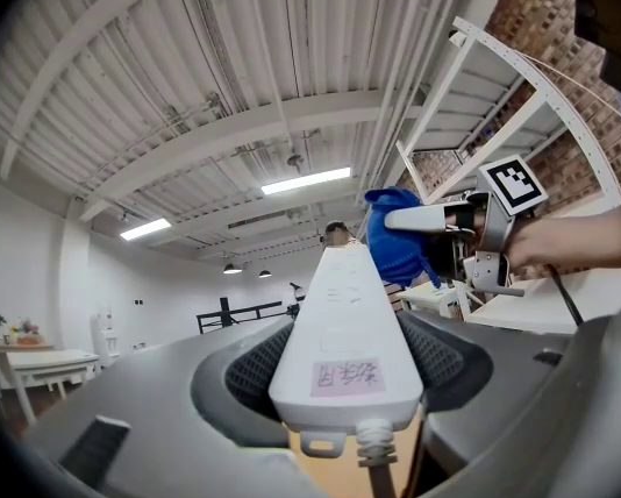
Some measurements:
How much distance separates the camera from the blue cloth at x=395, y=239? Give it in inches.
Approx. 7.6 inches.
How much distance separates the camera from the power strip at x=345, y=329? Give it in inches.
Approx. 3.7 inches.
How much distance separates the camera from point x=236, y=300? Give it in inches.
Approx. 185.8 inches.
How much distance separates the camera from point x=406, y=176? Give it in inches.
Approx. 91.0 inches.
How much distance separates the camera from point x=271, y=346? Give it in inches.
Approx. 3.3 inches.
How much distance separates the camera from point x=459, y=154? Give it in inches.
Approx. 41.2 inches.
